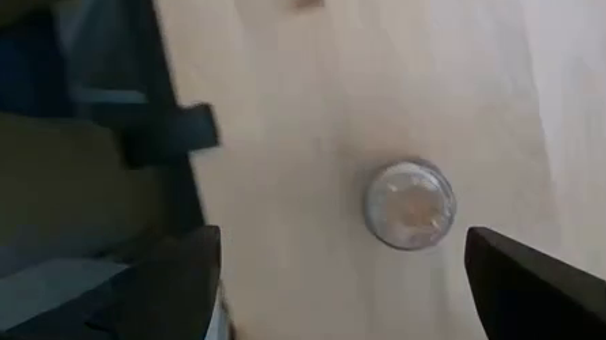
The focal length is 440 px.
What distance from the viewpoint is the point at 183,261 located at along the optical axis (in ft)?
0.271

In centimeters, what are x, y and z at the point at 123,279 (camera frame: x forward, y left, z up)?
(7.5, 3.1, -1.9)

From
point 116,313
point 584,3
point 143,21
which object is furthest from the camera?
point 143,21

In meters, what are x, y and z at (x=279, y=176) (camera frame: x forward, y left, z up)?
(0.245, 0.013, -0.003)

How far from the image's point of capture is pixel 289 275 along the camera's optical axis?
0.825ft

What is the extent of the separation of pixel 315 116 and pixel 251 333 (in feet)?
0.437

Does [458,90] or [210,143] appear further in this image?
[210,143]

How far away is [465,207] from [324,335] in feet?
0.350

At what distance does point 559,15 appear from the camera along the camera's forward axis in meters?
0.212

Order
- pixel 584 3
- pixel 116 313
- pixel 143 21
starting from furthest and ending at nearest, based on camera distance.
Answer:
pixel 143 21
pixel 584 3
pixel 116 313

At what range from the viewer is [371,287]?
24.5 cm

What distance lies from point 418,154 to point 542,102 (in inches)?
2.57

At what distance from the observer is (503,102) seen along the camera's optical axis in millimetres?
221

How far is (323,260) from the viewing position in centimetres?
24.7

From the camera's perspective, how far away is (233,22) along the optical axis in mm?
238

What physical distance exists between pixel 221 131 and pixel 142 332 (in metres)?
0.189

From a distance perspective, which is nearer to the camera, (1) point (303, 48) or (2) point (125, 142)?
(1) point (303, 48)

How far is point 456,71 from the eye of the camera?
0.732 ft

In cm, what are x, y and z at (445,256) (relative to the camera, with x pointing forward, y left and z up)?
(23.5, -7.6, -4.6)

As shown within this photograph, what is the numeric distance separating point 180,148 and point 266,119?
0.051 meters

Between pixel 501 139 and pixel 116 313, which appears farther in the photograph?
pixel 501 139

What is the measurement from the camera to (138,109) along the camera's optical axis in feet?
0.837

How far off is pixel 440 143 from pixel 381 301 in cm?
9.2
